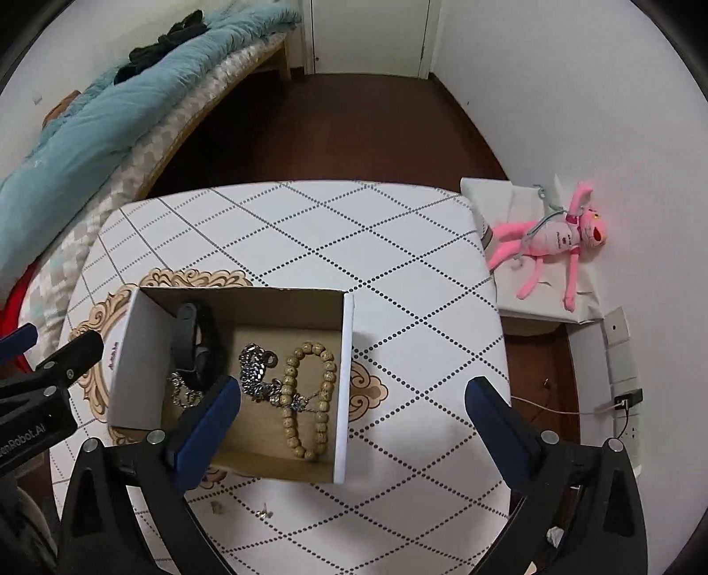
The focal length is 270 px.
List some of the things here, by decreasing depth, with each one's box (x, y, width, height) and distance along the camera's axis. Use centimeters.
pink panther plush toy: [488, 183, 118, 129]; 55.5 cm
open cardboard box: [108, 287, 246, 196]; 21.5 cm
silver metal chain: [239, 343, 79, 70]; 21.4 cm
silver metal chain: [169, 371, 35, 38]; 20.0 cm
black wristwatch: [171, 302, 55, 90]; 17.9 cm

